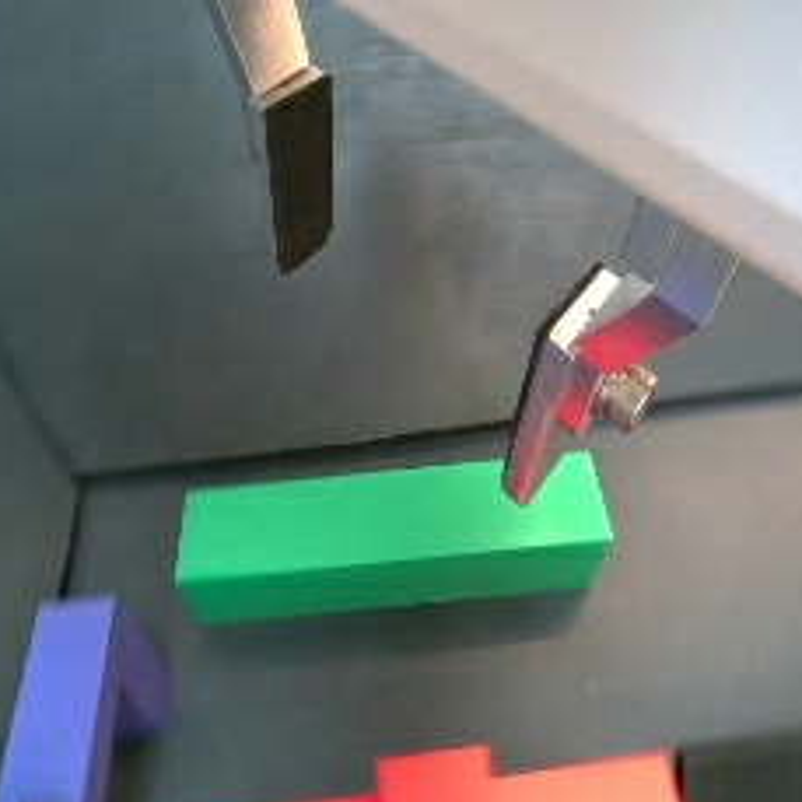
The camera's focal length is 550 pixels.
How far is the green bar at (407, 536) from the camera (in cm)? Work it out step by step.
True span ≈ 19.7 cm
Opposite edges: (181, 558), (607, 518)
Span in pixels = √((607 - 181)² + (558 - 518)²) = 428 px
Distance = focal length × true span / span in pixels = 550 × 19.7 / 428 = 25.3 cm
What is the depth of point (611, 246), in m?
0.303
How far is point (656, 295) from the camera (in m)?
0.097
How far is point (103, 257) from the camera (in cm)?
30.0
